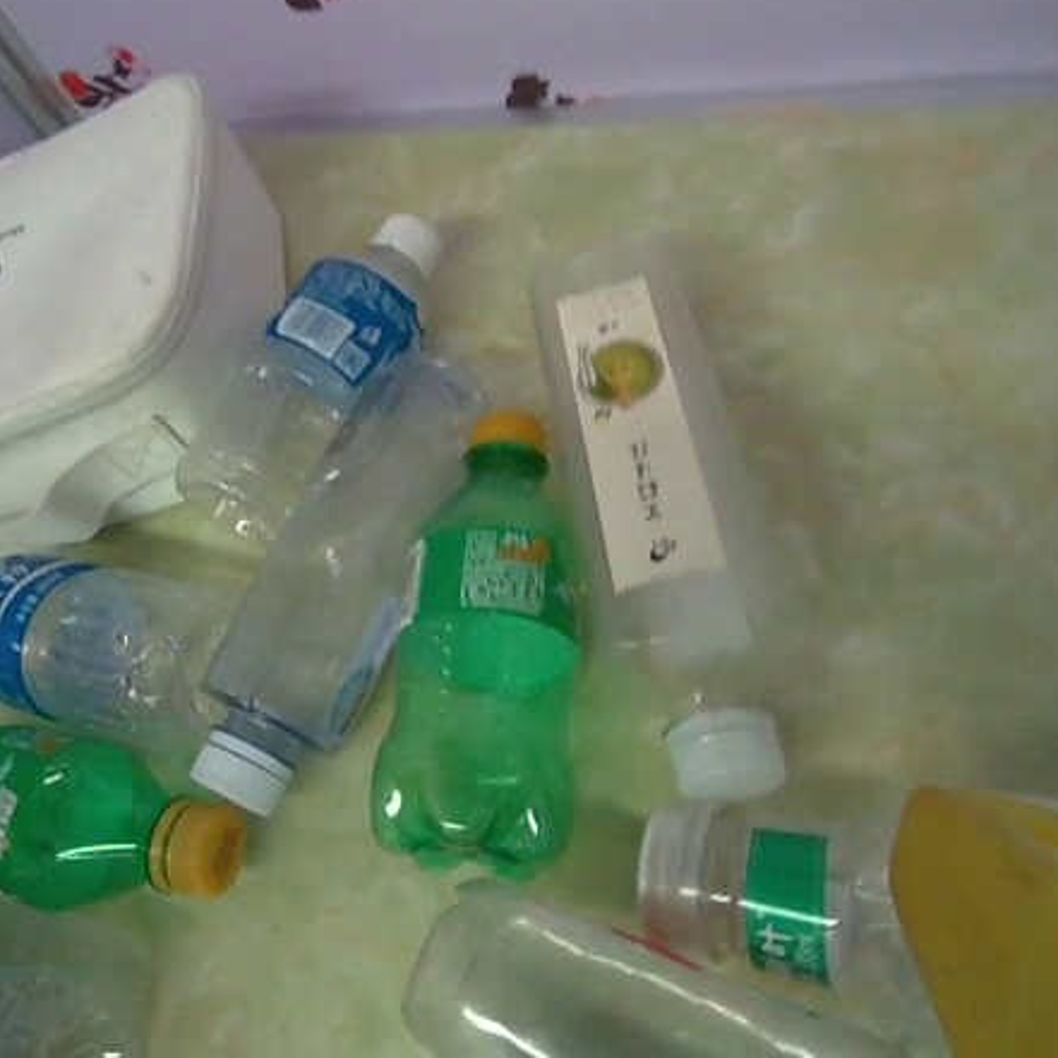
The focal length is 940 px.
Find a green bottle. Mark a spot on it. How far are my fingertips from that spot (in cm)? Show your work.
Where the fingertips would meet: pixel (424, 849), depth ~ 9.3 cm
Green bottle: pixel (478, 653), depth ~ 28.4 cm
Ahead = object depth - fingertip depth = 28.4 - 9.3 = 19.1 cm
Right of the fingertips ~ 2.0 cm
Down from the fingertips ~ 1.5 cm
Straight-line distance = sqrt(ahead**2 + right**2 + down**2) = sqrt(19.1**2 + 2.0**2 + 1.5**2) = 19.3 cm
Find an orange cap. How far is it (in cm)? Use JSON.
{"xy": [514, 425], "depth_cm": 34.5}
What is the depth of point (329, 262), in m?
0.406
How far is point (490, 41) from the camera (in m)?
0.520
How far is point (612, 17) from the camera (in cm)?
47.7
